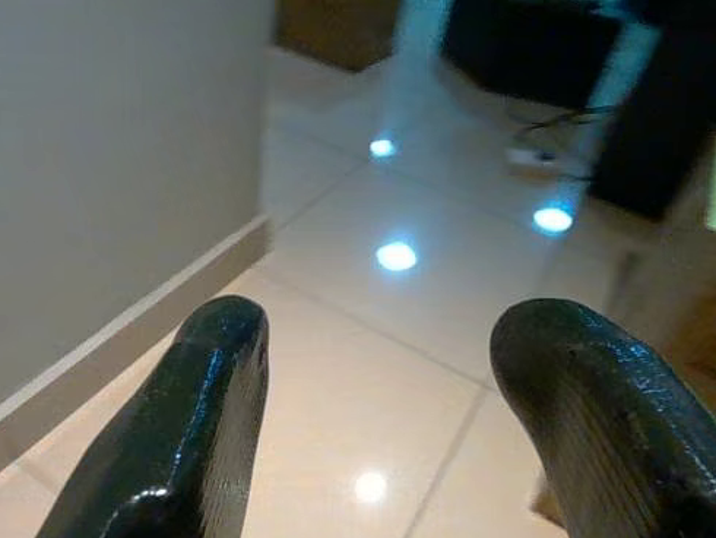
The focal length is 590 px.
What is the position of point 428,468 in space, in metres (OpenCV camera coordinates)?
(0.108, 0.303, 0.883)

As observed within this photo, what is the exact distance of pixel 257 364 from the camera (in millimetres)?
93

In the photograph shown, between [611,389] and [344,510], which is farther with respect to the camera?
[344,510]

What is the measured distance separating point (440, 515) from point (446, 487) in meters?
0.045

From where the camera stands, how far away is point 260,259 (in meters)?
1.182

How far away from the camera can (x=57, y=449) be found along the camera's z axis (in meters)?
0.813

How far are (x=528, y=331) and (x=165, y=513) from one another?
6.1cm

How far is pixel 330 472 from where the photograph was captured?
0.853 metres

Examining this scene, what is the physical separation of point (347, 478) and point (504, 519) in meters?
0.237

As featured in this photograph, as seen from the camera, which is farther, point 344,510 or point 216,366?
point 344,510

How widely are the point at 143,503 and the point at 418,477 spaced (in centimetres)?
87.2

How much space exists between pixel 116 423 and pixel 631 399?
0.195ft

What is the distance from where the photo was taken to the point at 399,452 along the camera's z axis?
2.936 feet

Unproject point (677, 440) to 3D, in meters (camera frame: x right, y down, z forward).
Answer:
(0.034, 0.018, 0.062)

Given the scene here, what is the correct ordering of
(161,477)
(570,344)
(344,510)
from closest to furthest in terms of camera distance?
(161,477), (570,344), (344,510)

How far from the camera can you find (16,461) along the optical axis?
79.8cm

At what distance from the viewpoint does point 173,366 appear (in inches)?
2.95

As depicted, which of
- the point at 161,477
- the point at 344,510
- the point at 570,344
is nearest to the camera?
the point at 161,477

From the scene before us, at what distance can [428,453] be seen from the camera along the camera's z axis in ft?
2.957

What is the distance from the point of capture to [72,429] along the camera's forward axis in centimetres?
83.8

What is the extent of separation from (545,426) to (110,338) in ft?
2.952

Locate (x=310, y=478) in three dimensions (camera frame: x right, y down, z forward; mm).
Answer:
(-68, 305, 841)
